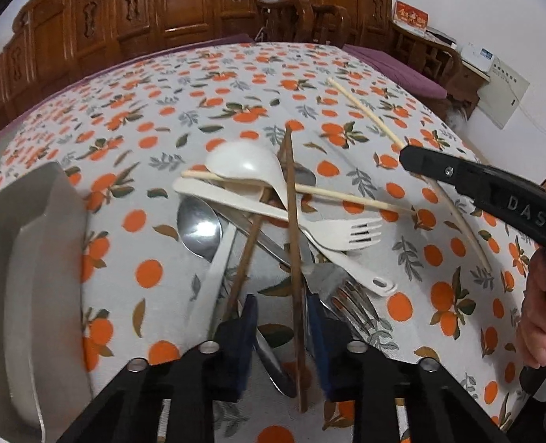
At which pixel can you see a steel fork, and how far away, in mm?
(347, 292), 149 mm

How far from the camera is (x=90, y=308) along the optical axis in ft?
0.415

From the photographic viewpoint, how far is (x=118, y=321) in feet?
0.410

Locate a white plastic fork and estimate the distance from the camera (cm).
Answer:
[347,233], 16.4 cm

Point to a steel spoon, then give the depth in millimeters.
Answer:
[199, 225], 161 millimeters

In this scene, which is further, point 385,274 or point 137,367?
point 385,274

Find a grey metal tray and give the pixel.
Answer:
[28, 249]

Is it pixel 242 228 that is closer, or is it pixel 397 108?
pixel 242 228

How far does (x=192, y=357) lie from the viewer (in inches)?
2.70

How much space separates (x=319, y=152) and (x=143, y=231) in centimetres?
17.3

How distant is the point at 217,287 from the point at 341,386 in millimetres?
99

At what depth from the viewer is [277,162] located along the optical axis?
0.584ft

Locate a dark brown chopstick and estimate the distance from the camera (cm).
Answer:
(294, 225), 15.4 cm

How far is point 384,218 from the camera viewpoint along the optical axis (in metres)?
0.188

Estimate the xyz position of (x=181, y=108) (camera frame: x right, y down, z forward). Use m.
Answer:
(-0.115, -0.144, 0.268)

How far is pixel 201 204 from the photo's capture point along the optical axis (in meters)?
0.164

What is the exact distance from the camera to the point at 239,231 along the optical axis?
171 mm

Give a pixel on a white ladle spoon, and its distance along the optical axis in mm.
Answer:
[245,162], 170 mm

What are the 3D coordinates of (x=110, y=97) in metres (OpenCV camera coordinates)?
(-0.279, -0.218, 0.306)

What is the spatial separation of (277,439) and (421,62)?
1.498 m

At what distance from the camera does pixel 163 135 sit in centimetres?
23.4

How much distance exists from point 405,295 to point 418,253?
42 mm

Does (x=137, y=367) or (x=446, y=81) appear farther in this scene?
(x=446, y=81)
